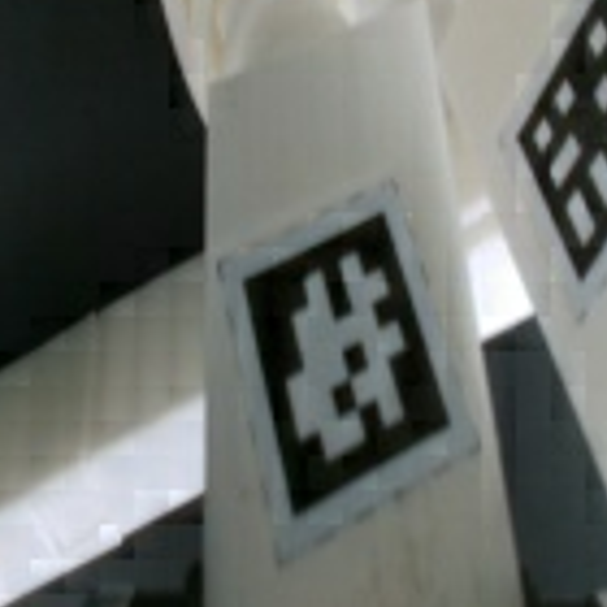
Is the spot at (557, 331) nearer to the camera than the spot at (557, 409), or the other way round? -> The spot at (557, 331)
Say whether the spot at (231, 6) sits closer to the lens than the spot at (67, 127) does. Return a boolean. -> True
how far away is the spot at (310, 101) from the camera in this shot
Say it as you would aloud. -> Four inches
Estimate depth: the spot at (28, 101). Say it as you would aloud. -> Six inches
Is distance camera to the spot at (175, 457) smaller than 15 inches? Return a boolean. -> True
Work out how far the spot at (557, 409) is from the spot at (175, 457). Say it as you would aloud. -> Five inches
